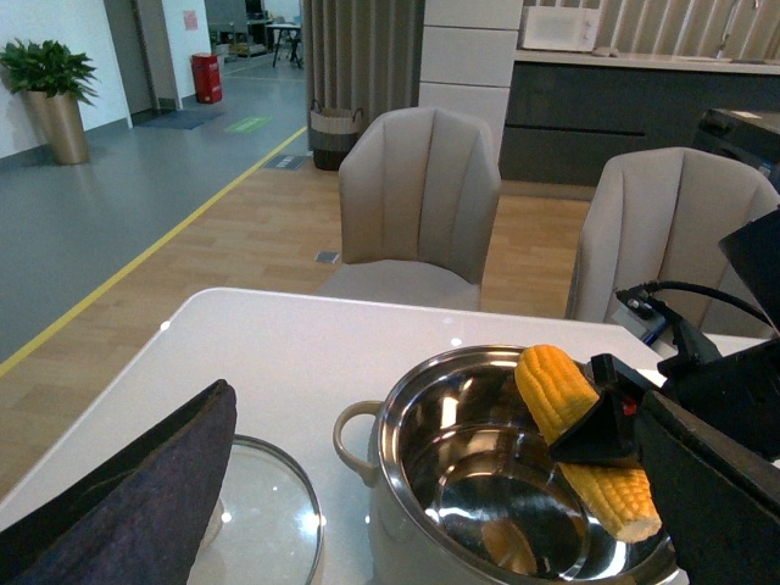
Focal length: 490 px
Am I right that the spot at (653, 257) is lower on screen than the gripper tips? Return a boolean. False.
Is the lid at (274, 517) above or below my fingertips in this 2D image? In the 2D image, the lid at (274, 517) is below the fingertips.
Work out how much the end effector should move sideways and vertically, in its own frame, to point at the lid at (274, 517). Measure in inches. To line the gripper up with the lid at (274, 517) in its own frame, it should move 4.7 inches to the left and 13.8 inches down.
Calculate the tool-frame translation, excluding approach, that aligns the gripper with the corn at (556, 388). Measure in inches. Move 4.1 inches to the right and 5.7 inches down.
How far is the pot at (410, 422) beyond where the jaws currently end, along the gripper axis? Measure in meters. Roughly 0.232 meters.
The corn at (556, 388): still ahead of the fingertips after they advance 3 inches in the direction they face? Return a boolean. True
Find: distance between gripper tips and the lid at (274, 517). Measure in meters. The lid at (274, 517) is 0.433 meters away.
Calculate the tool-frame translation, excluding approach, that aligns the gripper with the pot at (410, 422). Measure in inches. To line the gripper up with the pot at (410, 422) in its own frame, it should move 0.4 inches to the right and 9.1 inches down.
